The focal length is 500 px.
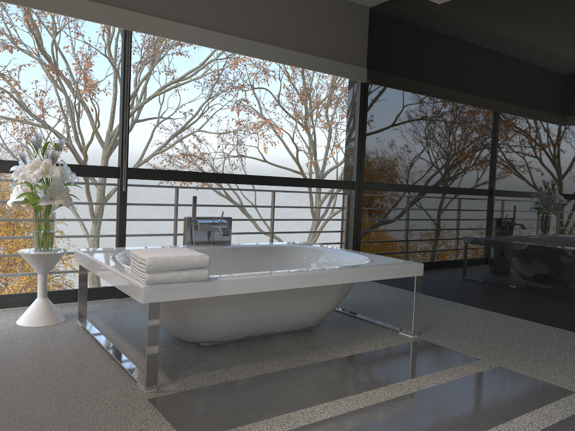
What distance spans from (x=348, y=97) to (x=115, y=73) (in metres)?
9.99

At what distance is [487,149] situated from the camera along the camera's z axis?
4.31 metres

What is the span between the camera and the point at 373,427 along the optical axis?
6.77ft

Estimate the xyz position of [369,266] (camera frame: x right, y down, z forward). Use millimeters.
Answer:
(517, 354, 3131)

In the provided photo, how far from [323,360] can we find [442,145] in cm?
267

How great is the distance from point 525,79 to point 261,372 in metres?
3.15

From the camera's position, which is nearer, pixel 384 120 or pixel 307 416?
pixel 307 416

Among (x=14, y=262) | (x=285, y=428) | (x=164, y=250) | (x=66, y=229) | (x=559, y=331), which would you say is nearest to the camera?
(x=285, y=428)

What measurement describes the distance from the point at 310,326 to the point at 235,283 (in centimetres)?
105

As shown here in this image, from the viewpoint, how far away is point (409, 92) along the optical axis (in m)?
5.02

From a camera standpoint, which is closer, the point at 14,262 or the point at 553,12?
the point at 553,12

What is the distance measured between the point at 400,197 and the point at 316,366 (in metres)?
2.75

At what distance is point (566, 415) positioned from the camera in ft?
7.44

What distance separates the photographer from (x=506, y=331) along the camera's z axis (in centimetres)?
363

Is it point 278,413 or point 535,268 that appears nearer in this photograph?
point 278,413

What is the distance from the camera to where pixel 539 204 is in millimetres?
3930

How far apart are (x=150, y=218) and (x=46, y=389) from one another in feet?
11.1

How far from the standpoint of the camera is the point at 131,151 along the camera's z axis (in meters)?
5.62

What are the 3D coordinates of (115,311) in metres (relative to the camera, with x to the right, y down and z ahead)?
(-1.27, 0.75, 3.70)

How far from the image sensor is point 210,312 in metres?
2.78

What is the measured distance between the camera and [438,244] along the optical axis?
4.71 m

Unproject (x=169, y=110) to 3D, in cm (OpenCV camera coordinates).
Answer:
(-140, -119, 592)

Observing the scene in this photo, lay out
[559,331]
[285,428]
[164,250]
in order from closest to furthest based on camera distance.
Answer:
[285,428] → [164,250] → [559,331]
